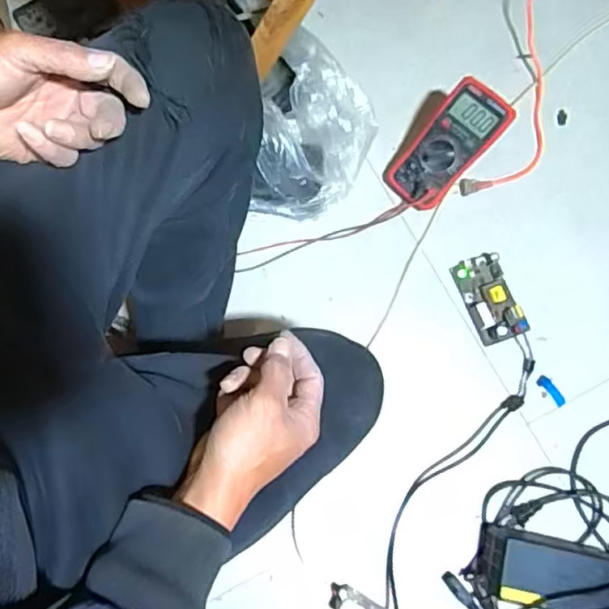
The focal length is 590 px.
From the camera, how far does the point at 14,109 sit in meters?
0.406

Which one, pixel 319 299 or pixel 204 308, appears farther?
pixel 319 299

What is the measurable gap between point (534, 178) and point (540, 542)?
0.520 meters

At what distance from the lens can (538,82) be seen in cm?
97.0

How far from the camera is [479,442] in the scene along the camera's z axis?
0.862 meters

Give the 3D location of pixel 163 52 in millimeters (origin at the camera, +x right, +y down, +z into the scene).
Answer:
(-113, -201, 461)

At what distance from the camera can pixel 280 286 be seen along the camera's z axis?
89.0 centimetres

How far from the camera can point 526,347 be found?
882 mm

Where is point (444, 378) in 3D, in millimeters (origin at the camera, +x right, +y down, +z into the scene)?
(198, 105, 874)

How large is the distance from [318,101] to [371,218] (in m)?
0.193

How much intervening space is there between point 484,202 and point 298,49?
35.9 centimetres

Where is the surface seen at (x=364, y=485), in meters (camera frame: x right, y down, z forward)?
(0.081, 0.253, 0.847)

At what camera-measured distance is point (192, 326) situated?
0.663 meters

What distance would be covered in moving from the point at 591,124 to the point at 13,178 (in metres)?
0.887

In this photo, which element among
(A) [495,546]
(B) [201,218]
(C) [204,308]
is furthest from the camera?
(A) [495,546]

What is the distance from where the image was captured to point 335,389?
56.6 cm

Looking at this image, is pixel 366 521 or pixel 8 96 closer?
pixel 8 96

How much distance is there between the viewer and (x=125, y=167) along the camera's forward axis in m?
0.459

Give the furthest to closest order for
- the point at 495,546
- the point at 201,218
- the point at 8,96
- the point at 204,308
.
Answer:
1. the point at 495,546
2. the point at 204,308
3. the point at 201,218
4. the point at 8,96

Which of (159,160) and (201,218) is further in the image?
(201,218)

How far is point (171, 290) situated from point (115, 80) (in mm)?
254

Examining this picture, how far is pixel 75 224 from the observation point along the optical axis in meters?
0.444

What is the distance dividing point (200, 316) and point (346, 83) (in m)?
0.419
